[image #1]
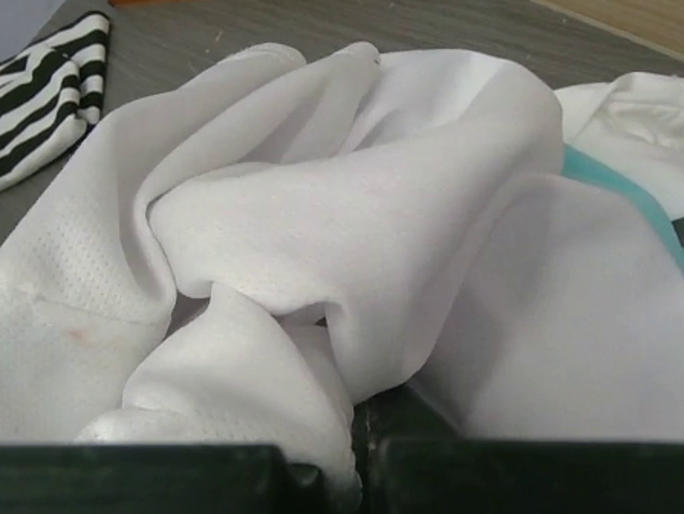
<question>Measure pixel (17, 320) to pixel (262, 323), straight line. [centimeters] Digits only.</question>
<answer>4.9</answer>
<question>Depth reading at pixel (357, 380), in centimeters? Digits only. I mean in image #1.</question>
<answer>10.5</answer>
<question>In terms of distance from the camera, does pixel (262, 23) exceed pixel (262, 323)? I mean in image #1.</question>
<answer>yes</answer>
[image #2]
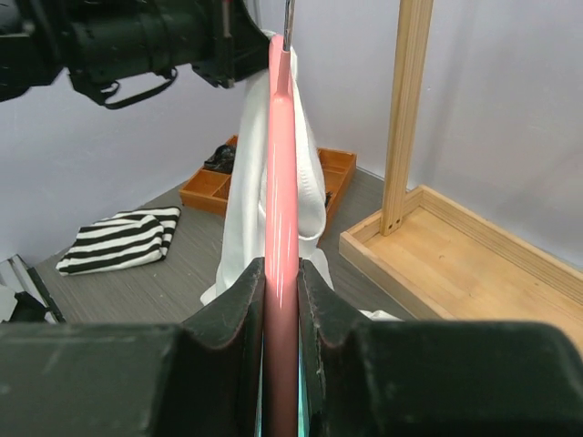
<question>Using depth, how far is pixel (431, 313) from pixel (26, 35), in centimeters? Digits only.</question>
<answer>57.3</answer>
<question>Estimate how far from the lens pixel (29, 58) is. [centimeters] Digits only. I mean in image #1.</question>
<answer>58.6</answer>
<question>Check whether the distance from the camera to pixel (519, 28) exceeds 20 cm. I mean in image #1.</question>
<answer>yes</answer>
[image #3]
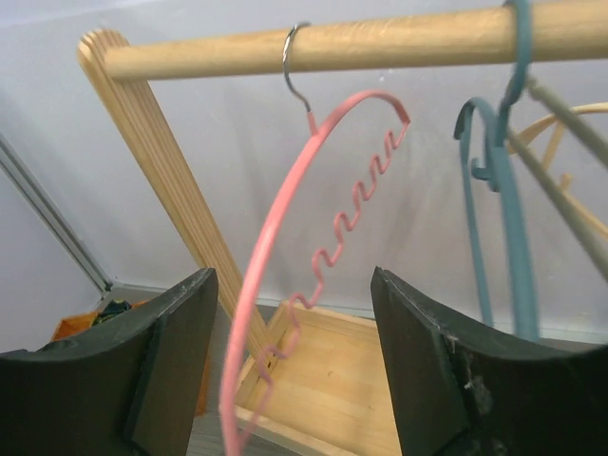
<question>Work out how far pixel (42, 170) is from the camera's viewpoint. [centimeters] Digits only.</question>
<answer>76.4</answer>
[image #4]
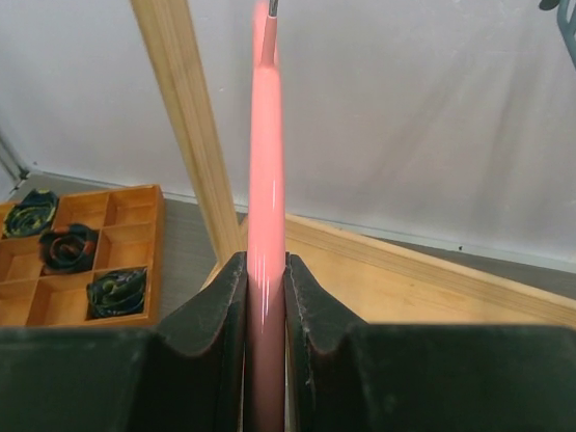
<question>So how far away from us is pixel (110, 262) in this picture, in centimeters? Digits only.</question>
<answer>65.3</answer>
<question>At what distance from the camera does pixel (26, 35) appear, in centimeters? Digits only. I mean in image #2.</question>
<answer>24.2</answer>
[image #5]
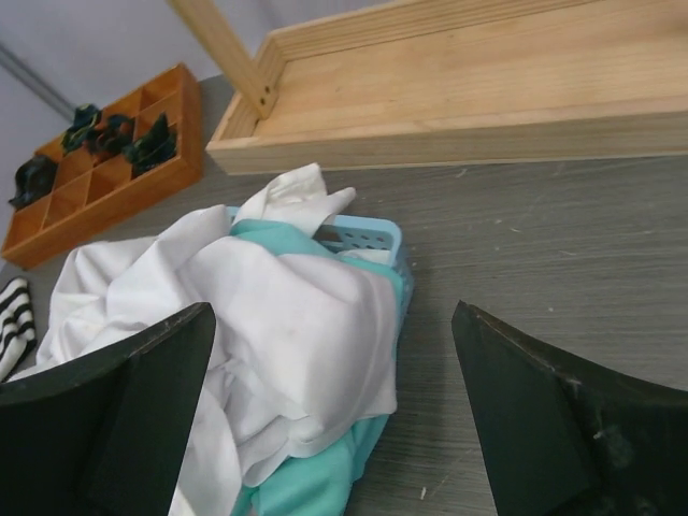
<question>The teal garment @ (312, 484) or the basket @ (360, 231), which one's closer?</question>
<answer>teal garment</answer>
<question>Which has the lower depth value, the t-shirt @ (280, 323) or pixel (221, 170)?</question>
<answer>t-shirt @ (280, 323)</answer>
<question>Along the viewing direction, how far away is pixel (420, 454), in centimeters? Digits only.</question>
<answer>32.3</answer>
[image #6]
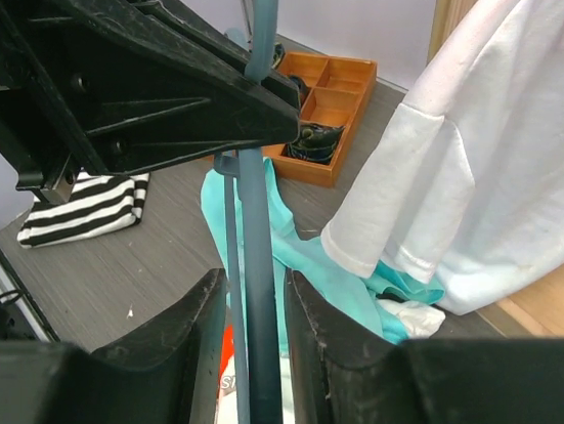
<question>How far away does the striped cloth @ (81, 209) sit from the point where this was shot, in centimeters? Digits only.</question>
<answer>67.7</answer>
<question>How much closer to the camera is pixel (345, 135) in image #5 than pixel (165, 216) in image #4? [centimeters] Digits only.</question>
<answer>27.5</answer>
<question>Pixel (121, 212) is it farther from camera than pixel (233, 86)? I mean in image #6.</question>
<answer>yes</answer>
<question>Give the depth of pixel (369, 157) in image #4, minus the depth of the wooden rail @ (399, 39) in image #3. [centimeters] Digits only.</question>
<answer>40.1</answer>
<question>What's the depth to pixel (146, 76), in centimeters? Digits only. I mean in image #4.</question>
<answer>58.7</answer>
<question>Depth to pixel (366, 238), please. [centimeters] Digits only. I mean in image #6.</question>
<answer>28.4</answer>
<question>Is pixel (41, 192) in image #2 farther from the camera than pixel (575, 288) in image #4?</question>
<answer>yes</answer>
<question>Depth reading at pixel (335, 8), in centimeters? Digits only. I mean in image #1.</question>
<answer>49.8</answer>
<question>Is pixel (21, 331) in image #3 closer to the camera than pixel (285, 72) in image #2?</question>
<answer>no</answer>
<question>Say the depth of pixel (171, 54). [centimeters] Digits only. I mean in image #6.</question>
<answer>12.9</answer>
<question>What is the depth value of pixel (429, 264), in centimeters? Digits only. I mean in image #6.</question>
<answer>31.9</answer>
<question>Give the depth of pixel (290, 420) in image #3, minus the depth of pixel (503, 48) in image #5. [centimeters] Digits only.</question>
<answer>12.1</answer>
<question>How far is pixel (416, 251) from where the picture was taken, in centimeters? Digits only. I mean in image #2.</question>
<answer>68.7</answer>
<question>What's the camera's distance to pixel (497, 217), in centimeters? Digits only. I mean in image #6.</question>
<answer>37.7</answer>
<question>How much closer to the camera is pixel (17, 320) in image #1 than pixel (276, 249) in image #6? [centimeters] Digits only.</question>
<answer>32.7</answer>
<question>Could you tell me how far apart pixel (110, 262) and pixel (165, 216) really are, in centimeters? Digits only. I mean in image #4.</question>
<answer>12.7</answer>
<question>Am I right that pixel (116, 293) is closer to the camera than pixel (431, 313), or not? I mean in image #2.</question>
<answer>no</answer>
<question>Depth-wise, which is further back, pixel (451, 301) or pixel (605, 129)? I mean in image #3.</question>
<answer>pixel (451, 301)</answer>
